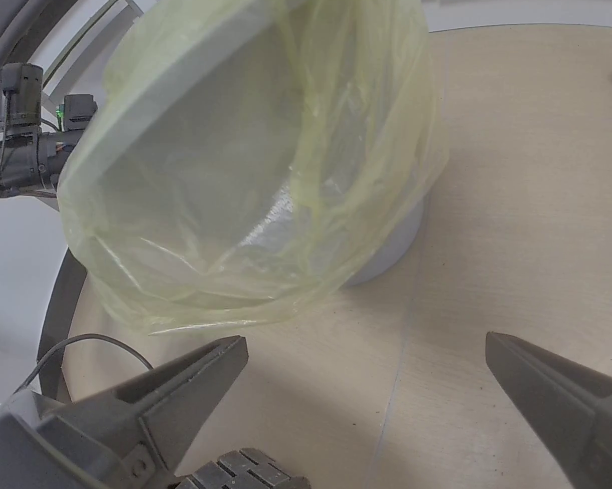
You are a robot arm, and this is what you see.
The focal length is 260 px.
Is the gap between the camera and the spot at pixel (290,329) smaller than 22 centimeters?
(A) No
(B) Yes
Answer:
(A)
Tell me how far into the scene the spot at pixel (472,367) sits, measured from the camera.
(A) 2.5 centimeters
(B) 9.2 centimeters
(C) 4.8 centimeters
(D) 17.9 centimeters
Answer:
(D)
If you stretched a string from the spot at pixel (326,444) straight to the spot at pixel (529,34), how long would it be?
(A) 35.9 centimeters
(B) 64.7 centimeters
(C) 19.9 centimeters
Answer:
(B)
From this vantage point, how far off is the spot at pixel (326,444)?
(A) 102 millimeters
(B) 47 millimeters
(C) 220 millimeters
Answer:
(C)
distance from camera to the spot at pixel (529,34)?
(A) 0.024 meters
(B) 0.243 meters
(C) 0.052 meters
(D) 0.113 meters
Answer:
(B)
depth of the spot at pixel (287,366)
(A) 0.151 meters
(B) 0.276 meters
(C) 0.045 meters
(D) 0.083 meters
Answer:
(B)
